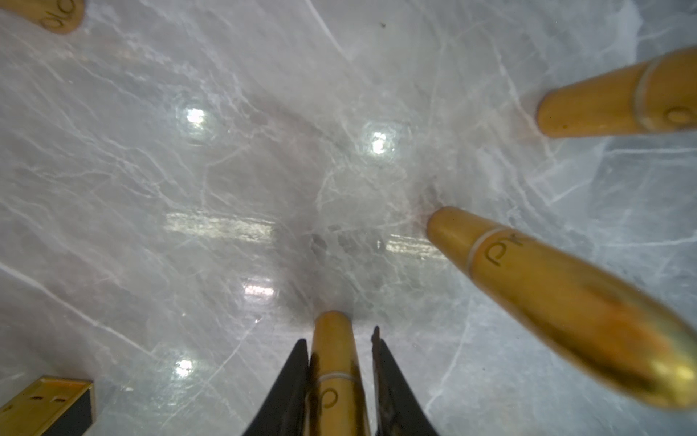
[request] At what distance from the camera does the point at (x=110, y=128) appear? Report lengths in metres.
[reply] Around 0.091 m.
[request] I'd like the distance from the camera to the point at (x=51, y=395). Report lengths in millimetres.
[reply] I'd estimate 105 mm.
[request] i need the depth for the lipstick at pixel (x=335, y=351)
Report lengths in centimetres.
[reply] Close to 8.7 cm.
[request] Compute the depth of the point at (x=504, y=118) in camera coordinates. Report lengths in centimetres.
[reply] Close to 9.7 cm.
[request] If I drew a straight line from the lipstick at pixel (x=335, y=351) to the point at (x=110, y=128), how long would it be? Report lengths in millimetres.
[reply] The distance is about 113 mm.
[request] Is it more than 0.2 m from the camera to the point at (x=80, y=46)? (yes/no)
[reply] No.
